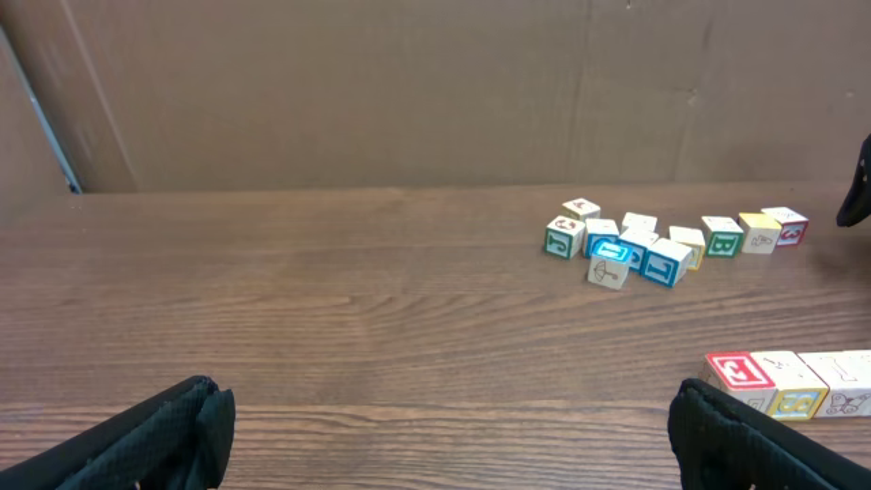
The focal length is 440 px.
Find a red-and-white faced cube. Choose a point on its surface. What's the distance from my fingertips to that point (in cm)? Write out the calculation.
Where the fingertips would meet: at (432, 402), depth ≈ 9.5 cm
Red-and-white faced cube: at (794, 222), depth ≈ 43.8 cm
Ahead = object depth - fingertip depth = 43.8 - 9.5 = 34.3 cm
Right of the fingertips ≈ 35.8 cm
Down from the fingertips ≈ -5.8 cm
Distance = sqrt(ahead^2 + right^2 + down^2) = sqrt(34.3^2 + 35.8^2 + (-5.8)^2) = 49.9 cm
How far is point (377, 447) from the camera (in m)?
0.27
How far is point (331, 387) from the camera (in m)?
0.31
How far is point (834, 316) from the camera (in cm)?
35.7
